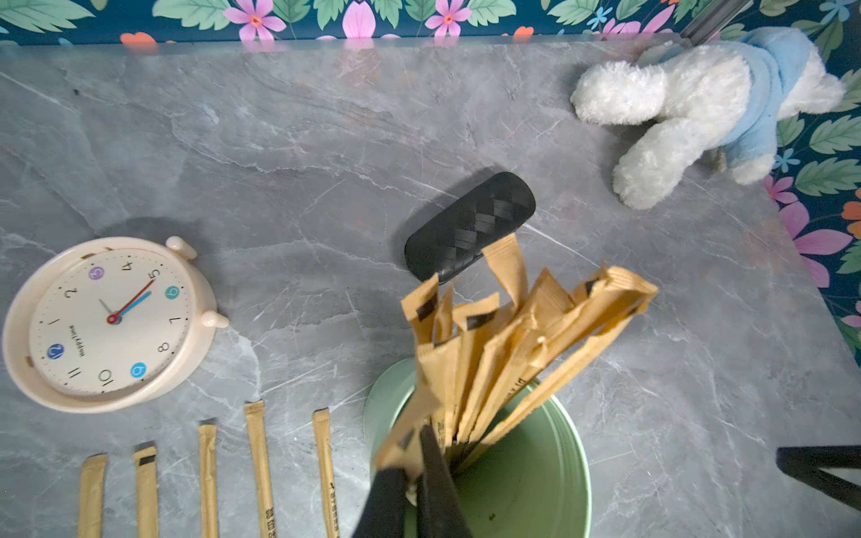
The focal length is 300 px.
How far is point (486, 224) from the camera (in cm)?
30.4
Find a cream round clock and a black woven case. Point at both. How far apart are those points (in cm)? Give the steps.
Cream round clock: pixel (108, 321), depth ≈ 22.9 cm
Black woven case: pixel (469, 227), depth ≈ 30.0 cm
Gap across the image ≈ 29.7 cm
Depth gap = 30.0 - 22.9 = 7.1 cm
Total distance = √(gap across the image² + depth gap²) = √(29.7² + 7.1²) = 30.5 cm
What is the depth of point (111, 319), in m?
0.23
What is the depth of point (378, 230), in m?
0.32
